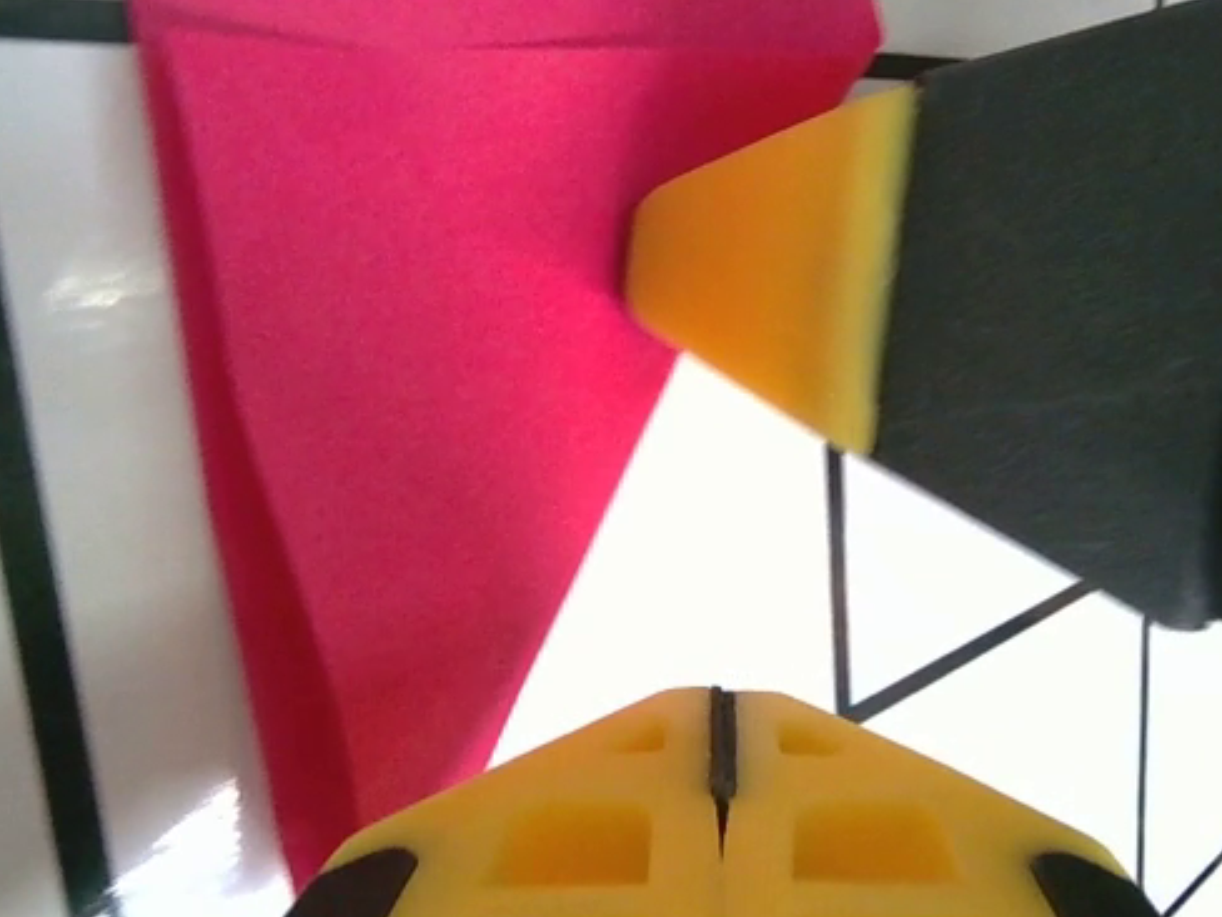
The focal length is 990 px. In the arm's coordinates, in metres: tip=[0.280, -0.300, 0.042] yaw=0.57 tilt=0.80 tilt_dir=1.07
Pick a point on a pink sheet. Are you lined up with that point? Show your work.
Pink sheet: at (449, 11)
Going straight down, the gripper lands at: (538, 645)
Gap right in the image ≈ -0.010 m
Gap up in the image ≈ 0.072 m
Image right, in the arm's axes = (cos(yaw), sin(yaw)) = (cos(0.57), sin(0.57)) = (0.842, 0.540)
Image up, in the arm's axes = (-sin(yaw), cos(yaw)) = (-0.540, 0.842)
Move = gap right × image right + gap up × image up = -0.010 × (0.842, 0.540) + 0.072 × (-0.540, 0.842) = (-0.047, 0.055) m
Goal = tip + move = (0.280, -0.300) + (-0.047, 0.055) = (0.233, -0.245) m
Distance to move = √((-0.047)² + 0.055²) = 0.072 m
Lined up (within 0.02 m)? 0.072 ≥ 0.02, so no
